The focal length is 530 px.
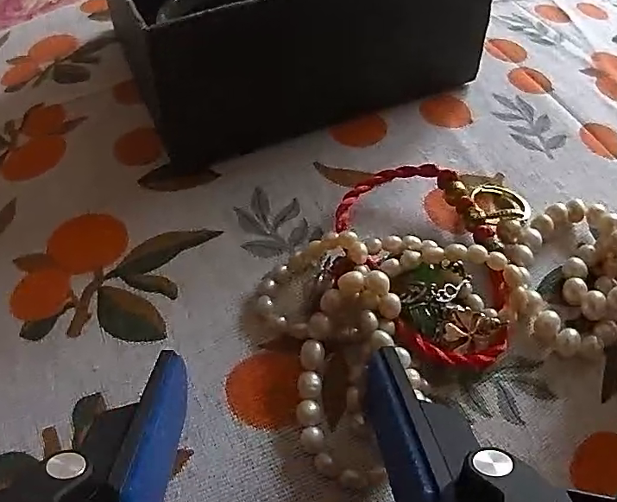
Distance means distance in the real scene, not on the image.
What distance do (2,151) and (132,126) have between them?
0.057 meters

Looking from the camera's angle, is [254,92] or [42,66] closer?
[254,92]

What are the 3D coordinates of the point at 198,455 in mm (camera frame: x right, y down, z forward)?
(-26, 49, 118)

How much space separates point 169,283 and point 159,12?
0.144m

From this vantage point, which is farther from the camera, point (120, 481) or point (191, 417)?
point (191, 417)

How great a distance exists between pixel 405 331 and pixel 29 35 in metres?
0.244

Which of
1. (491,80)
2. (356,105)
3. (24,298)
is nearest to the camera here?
(24,298)

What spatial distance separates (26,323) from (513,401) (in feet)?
0.447

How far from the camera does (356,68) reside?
171mm

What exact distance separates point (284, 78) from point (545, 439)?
129 mm

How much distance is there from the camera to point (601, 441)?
0.381 feet

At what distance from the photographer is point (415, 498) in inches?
3.10

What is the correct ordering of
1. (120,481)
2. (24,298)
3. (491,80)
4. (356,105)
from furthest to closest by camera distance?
(491,80) > (356,105) > (24,298) > (120,481)

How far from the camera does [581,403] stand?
12.3 cm

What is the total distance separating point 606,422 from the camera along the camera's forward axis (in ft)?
0.391

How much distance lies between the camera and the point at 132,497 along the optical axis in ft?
0.246

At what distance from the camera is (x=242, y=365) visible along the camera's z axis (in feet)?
0.434

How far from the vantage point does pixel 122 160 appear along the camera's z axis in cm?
17.9

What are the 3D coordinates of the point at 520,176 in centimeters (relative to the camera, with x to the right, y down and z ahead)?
(7.4, -2.5, 17.3)

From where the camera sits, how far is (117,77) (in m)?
0.212

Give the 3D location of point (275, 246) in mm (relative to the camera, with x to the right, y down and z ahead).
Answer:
(-10, -1, 155)

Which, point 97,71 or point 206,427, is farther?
point 97,71

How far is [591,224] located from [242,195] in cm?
11.3
